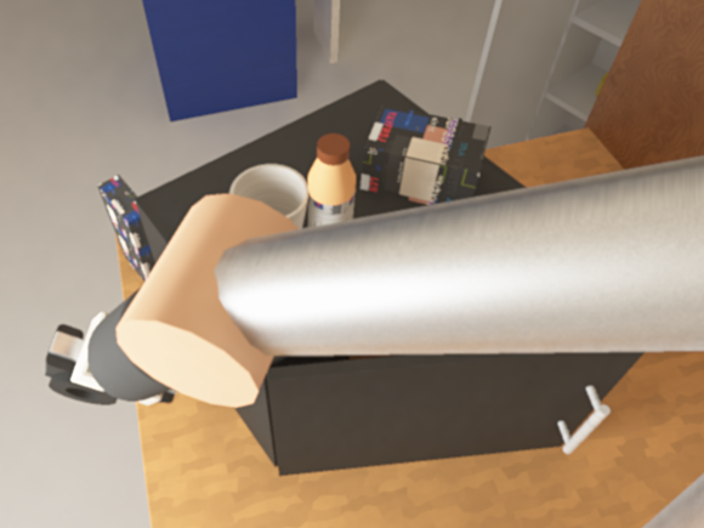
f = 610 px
the depth at the box near (423,157)? Answer: 67.8 centimeters from the camera.
the depth at the spot at pixel (308,469)? Answer: 79.2 centimeters from the camera.
the depth at the bottle near (331,182)? Answer: 58.5 centimeters from the camera.
the depth at the spot at pixel (66,435)? Answer: 161.0 centimeters from the camera.
the depth at the spot at pixel (284,381)? Answer: 58.5 centimeters from the camera.
